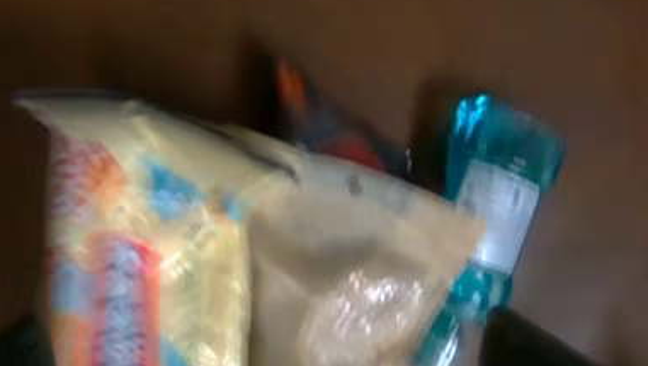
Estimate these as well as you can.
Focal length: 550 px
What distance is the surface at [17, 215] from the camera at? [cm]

roughly 29.4 centimetres

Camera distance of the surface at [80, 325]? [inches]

roughly 10.8 inches

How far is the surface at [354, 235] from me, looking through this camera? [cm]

roughly 33.2 centimetres

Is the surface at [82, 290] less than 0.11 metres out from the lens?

nope

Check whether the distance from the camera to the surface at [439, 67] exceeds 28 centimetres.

yep

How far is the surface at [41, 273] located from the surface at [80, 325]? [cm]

roughly 5.2 centimetres

